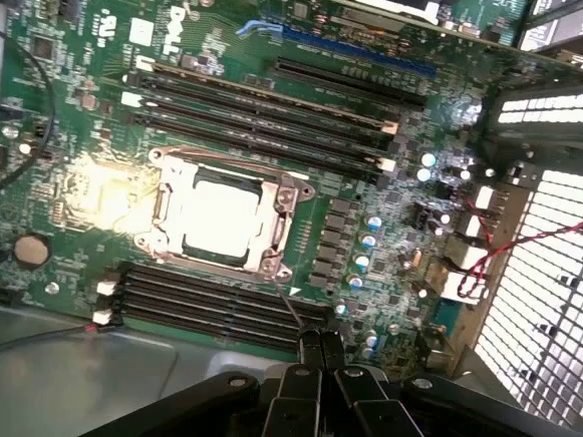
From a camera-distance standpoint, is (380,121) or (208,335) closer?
(380,121)

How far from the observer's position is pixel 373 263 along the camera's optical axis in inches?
10.13

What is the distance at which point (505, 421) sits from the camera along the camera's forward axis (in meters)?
0.082

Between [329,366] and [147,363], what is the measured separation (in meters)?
0.164

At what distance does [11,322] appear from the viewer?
0.788 ft

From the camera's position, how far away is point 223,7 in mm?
220

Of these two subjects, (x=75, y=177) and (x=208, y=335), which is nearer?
(x=75, y=177)

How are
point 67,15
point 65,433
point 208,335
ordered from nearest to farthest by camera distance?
point 65,433
point 67,15
point 208,335

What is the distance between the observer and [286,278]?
0.844 feet

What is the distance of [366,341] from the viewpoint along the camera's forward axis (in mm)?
264

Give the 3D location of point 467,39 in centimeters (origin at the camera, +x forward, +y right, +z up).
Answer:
(16.1, 7.2, 7.3)

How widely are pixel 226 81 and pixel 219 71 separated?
36 mm

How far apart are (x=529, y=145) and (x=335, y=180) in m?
0.110

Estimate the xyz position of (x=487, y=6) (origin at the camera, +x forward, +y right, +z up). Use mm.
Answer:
(224, 111, 121)

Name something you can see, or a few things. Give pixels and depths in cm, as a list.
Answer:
- motherboard (60, 103): 23.0 cm

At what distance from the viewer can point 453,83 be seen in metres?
0.233

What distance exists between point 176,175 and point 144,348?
0.370 ft

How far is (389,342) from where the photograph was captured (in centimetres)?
27.2
